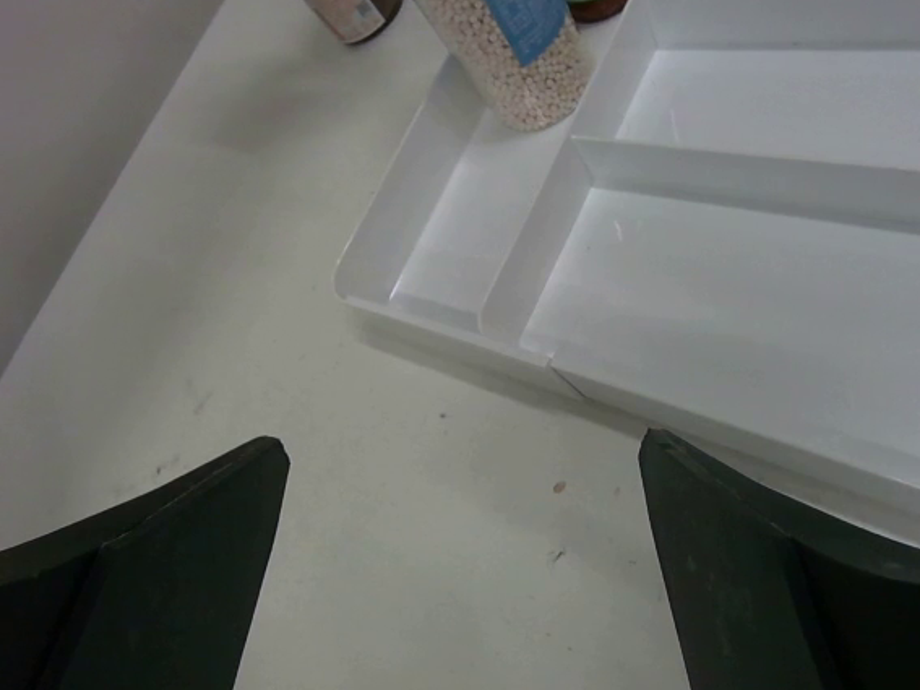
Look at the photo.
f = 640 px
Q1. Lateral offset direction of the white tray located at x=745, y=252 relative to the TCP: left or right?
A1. right

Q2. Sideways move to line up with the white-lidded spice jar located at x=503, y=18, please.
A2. 0.016 m to the right

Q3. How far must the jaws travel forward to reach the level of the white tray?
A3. 0.119 m

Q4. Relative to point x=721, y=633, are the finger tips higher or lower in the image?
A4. higher

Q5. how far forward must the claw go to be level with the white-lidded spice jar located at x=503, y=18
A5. 0.214 m

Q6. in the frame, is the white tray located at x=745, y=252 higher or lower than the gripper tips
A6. higher

